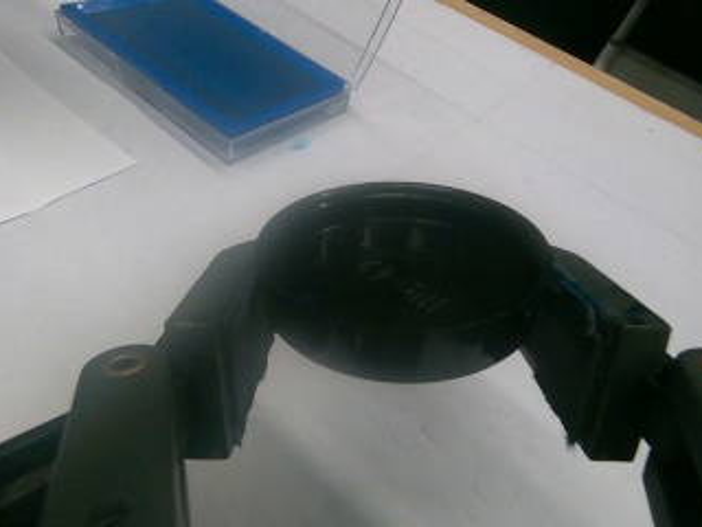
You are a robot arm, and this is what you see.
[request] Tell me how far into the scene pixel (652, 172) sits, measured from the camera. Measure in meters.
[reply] 0.304
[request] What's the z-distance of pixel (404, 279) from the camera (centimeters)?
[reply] 9.2
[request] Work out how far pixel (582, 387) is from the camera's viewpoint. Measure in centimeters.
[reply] 7.5
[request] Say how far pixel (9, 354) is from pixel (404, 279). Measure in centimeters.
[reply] 12.4
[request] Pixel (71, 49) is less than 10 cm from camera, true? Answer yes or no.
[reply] no
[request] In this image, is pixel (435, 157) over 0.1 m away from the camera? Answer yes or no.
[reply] yes
